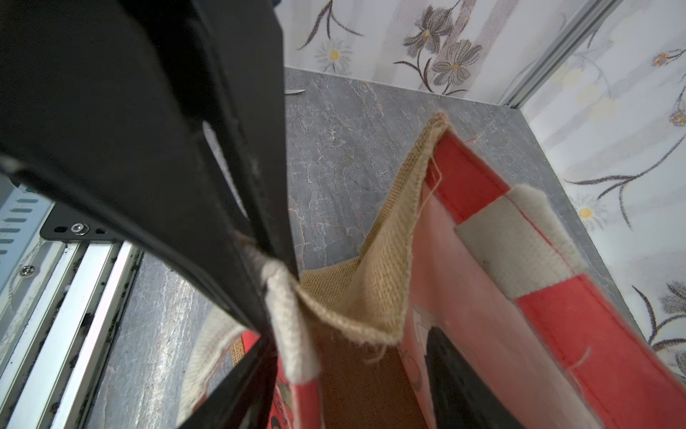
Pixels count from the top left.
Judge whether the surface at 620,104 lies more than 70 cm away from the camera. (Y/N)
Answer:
N.
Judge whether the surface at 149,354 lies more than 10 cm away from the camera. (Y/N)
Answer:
Y.
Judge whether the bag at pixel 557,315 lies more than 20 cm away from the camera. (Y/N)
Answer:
N.
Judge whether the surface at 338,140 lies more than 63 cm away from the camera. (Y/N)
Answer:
N.
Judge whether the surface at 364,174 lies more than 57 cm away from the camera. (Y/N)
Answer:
N.
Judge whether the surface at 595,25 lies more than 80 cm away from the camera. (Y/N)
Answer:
N.
